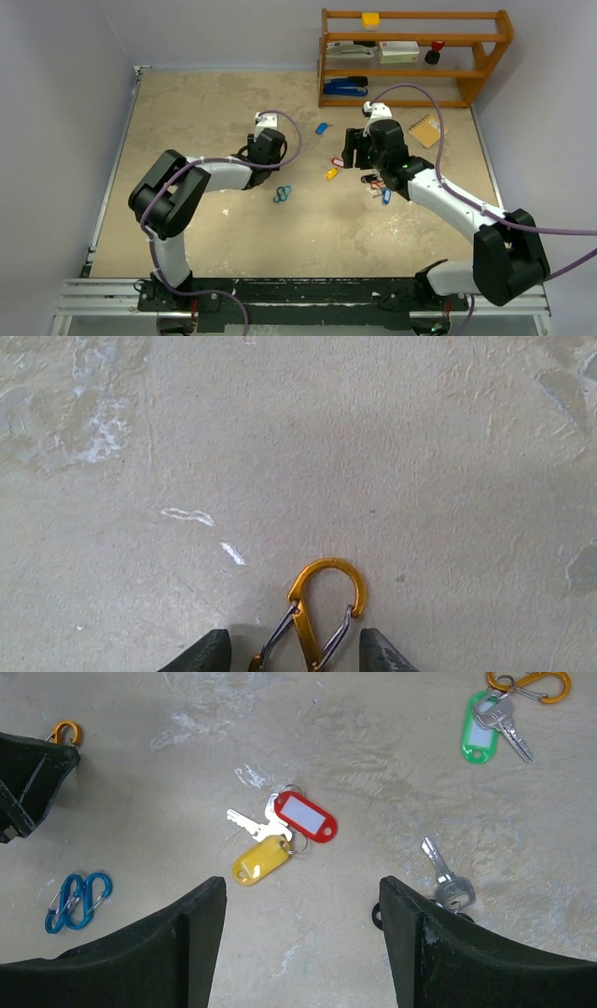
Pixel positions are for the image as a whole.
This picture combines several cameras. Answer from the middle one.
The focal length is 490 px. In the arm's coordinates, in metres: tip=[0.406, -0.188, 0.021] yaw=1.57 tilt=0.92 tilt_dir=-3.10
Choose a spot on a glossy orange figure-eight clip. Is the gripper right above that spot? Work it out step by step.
Glossy orange figure-eight clip: at (317, 615)
Where the gripper would land: (295, 639)
Gap right in the picture ≈ 0.007 m
Gap up in the picture ≈ 0.008 m
Picture right, in the arm's axes = (cos(yaw), sin(yaw)) = (cos(1.57), sin(1.57)) = (0.001, 1.000)
Picture up, in the arm's axes = (-sin(yaw), cos(yaw)) = (-1.000, 0.001)
Move = gap right × picture right + gap up × picture up = 0.007 × (0.001, 1.000) + 0.008 × (-1.000, 0.001) = (-0.008, 0.007) m
New position = tip + move = (0.406, -0.188) + (-0.008, 0.007) = (0.398, -0.181) m
Distance to move = √((-0.008)² + 0.007²) = 0.011 m
Lined up (within 0.02 m)? 0.011 < 0.02, so yes
